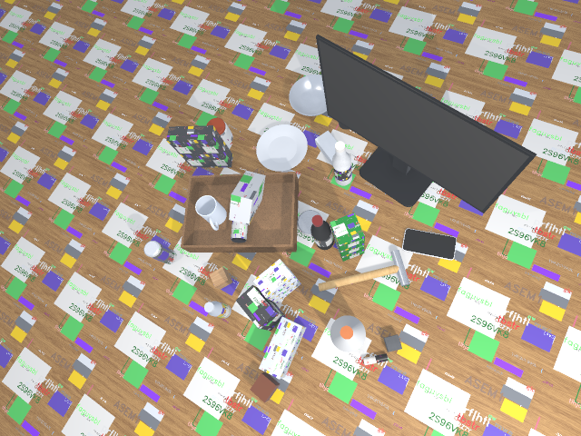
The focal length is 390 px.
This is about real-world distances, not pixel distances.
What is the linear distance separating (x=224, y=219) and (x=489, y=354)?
0.93m

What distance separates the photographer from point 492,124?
4.316ft

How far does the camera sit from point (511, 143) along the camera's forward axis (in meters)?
0.81

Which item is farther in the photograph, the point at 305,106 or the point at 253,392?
the point at 305,106

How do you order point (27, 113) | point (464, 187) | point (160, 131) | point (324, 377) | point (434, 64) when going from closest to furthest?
point (464, 187) → point (324, 377) → point (434, 64) → point (160, 131) → point (27, 113)

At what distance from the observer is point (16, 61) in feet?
5.98

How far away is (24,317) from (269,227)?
0.94 m

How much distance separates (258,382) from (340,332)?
38.6 centimetres

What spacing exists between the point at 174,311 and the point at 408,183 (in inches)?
35.05

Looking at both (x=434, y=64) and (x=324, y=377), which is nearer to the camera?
(x=324, y=377)

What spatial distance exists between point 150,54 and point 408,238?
4.377 feet

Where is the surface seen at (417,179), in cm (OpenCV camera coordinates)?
(42.1, -12.8, 129.2)

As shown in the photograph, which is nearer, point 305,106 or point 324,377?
point 324,377

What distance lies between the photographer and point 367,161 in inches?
52.90

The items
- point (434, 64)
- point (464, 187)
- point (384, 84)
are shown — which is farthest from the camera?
point (434, 64)

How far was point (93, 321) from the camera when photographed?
1347 mm

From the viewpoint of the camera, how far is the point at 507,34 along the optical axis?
4.633 feet

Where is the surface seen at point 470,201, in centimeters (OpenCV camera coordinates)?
(52.1, -4.9, 112.2)

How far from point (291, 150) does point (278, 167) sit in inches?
3.36

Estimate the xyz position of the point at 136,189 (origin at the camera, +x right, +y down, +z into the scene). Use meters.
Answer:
(-0.589, -0.109, 1.485)

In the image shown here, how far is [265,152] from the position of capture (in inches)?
56.22

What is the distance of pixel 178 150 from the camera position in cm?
134.0

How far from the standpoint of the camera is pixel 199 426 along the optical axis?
1.18m
